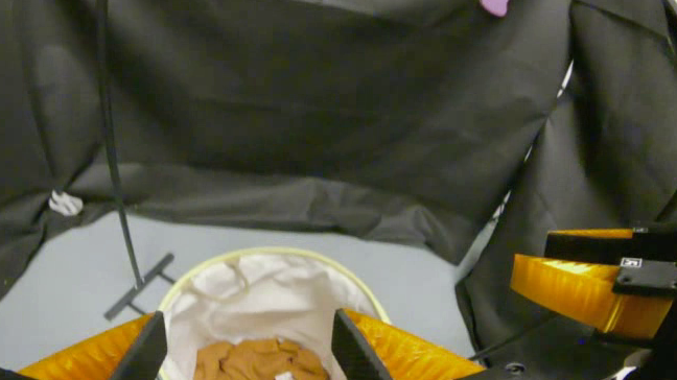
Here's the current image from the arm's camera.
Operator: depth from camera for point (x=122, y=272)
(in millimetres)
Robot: 920 millimetres
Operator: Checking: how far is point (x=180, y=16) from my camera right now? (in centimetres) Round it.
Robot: 59 centimetres
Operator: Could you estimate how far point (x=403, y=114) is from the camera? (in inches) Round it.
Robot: 36 inches
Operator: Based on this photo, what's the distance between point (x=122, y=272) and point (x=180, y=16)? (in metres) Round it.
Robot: 0.91 metres
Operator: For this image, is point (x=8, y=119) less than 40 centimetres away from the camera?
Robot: No
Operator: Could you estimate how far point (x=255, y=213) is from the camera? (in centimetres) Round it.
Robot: 113 centimetres
